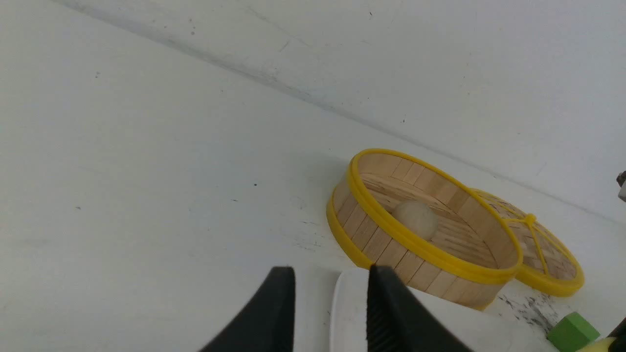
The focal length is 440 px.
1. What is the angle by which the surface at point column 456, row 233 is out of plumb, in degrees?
Approximately 88 deg
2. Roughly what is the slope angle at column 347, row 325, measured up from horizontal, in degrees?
Approximately 6 deg
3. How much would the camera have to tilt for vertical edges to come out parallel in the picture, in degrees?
Approximately 27 deg
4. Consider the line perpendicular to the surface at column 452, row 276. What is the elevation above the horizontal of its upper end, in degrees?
Approximately 3 deg
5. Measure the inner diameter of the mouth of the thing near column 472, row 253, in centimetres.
Approximately 21.2cm
